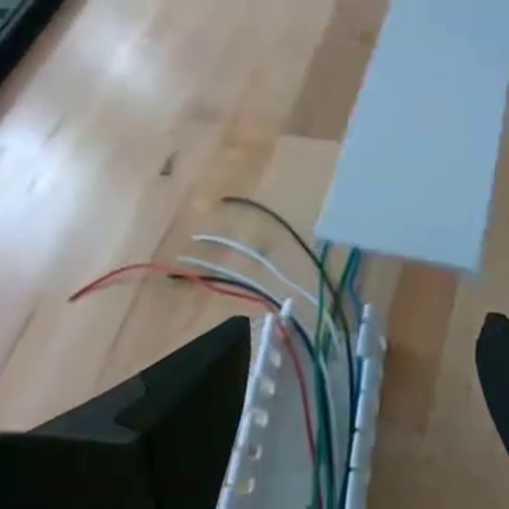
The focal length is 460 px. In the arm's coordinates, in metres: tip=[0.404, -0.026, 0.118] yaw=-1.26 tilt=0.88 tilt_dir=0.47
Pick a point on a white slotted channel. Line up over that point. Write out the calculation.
White slotted channel: at (265, 424)
Where the gripper would land: (387, 425)
Gap right in the image ≈ -0.059 m
Gap up in the image ≈ 0.002 m
Image right, in the arm's axes = (cos(yaw), sin(yaw)) = (cos(-1.26), sin(-1.26)) = (0.306, -0.952)
Image up, in the arm's axes = (-sin(yaw), cos(yaw)) = (0.952, 0.306)
Move = gap right · image right + gap up · image up = -0.059 · (0.306, -0.952) + 0.002 · (0.952, 0.306) = (-0.016, 0.057) m
Goal = tip + move = (0.404, -0.026) + (-0.016, 0.057) = (0.388, 0.031) m
Length of the move = √((-0.016)² + 0.057²) = 0.059 m
Lined up before the move (within 0.02 m)? 0.059 ≥ 0.02, so no
